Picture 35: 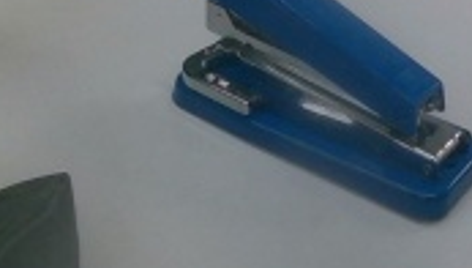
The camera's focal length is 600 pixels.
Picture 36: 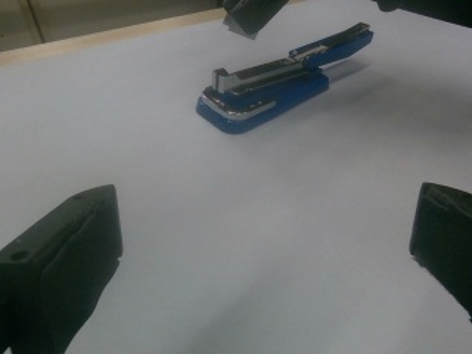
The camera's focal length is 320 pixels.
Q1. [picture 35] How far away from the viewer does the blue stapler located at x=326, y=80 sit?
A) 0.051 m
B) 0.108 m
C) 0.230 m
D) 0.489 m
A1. C)

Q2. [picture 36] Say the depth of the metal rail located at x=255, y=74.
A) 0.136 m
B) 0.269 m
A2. B)

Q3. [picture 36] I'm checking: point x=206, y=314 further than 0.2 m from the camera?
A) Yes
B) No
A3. B)

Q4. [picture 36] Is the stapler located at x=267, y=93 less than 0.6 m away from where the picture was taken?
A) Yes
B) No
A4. A)

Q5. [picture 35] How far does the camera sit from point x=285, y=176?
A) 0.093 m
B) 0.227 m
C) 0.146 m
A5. B)

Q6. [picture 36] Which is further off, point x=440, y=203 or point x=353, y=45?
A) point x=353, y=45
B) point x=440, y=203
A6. A)

